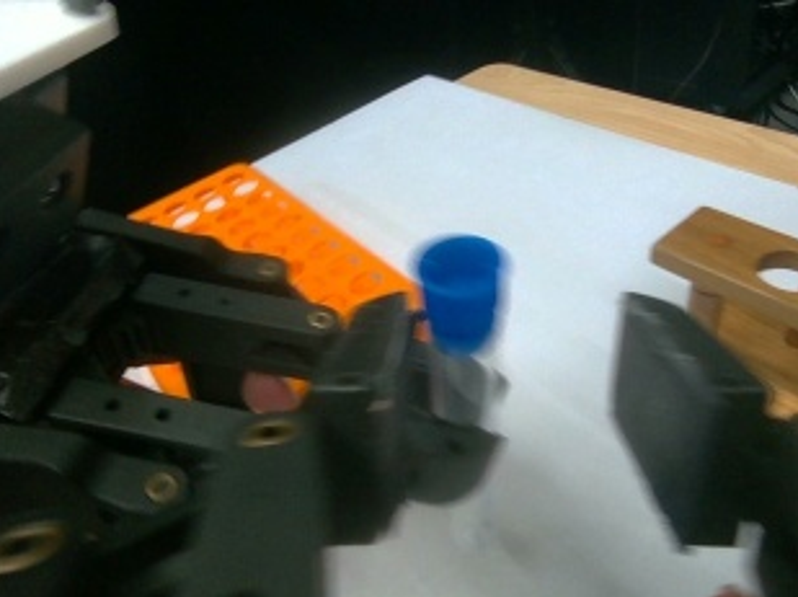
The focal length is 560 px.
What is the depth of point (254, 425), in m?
0.071
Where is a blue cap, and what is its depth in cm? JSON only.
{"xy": [460, 259], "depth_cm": 10.3}
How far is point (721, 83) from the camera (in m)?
1.465
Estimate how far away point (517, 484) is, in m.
0.248
